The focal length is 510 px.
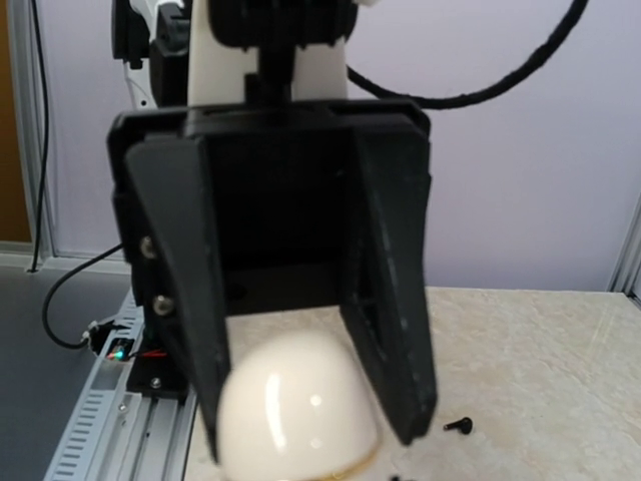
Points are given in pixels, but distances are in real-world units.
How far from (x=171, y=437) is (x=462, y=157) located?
57.1 centimetres

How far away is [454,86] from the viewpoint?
72.0cm

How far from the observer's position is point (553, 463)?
48.8 cm

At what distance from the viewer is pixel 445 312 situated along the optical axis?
2.445ft

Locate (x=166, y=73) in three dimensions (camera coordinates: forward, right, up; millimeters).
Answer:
(248, -76, 85)

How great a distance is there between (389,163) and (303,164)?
0.083 ft

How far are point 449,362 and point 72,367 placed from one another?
467mm

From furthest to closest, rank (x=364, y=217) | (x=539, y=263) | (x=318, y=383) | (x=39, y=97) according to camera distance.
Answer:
(x=539, y=263), (x=39, y=97), (x=364, y=217), (x=318, y=383)

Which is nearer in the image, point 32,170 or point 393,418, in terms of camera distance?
point 393,418

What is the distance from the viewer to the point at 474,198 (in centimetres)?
80.3

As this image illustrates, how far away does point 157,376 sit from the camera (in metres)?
0.55

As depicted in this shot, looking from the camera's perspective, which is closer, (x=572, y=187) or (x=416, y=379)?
(x=416, y=379)

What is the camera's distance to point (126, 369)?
1.870ft

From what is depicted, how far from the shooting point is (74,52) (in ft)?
2.19

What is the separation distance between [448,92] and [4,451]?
71.9 centimetres

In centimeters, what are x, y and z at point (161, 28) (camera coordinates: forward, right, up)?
(27.5, -8.9, 12.2)

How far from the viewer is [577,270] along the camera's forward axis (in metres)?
0.88

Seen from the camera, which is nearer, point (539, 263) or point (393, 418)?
point (393, 418)

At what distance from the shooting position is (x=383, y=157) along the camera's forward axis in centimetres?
13.4

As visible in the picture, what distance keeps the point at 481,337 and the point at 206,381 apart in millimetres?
658

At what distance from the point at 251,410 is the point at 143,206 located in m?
0.06

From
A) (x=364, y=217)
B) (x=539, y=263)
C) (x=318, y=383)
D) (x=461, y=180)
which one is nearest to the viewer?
(x=318, y=383)

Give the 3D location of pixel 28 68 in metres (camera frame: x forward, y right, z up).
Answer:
(0.653, -0.410, 0.246)
